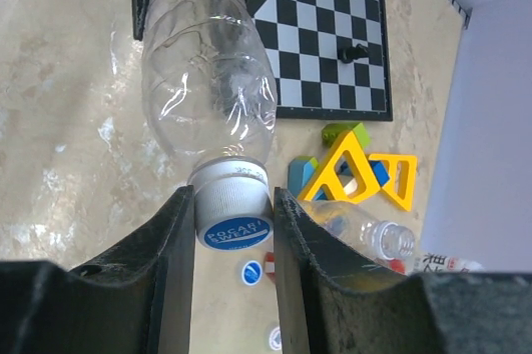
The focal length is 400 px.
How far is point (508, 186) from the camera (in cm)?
64.1
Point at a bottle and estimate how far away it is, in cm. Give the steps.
Location: (207, 76)
Edge pixels: (142, 88), (275, 88)
Apparent size = 275 − 142 = 133 px
Actual size ≈ 5.9 cm
Depth = focal length × actual size / apparent size = 400 × 5.9 / 133 = 17.7 cm
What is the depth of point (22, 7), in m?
0.359
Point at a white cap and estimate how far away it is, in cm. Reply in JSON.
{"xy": [234, 211], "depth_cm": 11.6}
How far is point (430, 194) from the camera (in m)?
0.711
